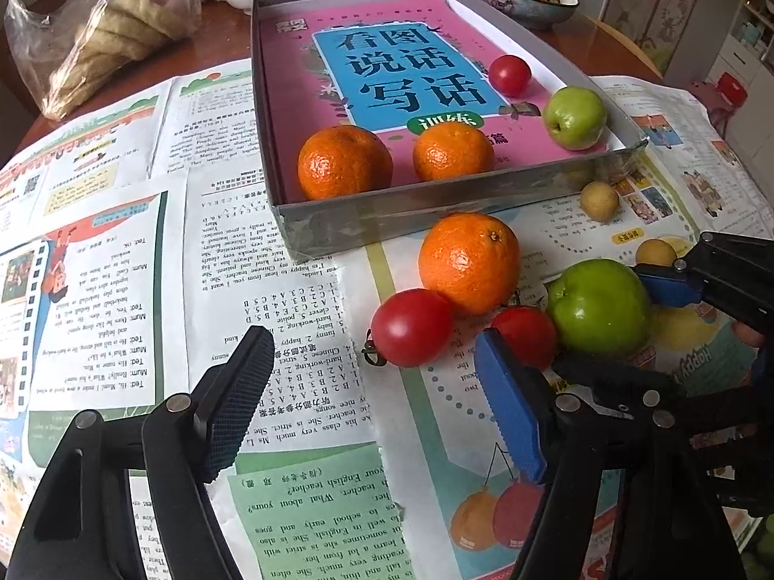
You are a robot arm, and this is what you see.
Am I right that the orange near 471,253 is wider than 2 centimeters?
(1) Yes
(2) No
(1)
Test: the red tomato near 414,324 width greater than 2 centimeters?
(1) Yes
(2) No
(1)
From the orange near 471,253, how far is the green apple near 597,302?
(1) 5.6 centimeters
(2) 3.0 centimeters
(1)
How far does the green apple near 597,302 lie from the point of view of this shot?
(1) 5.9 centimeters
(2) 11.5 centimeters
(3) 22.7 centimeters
(2)
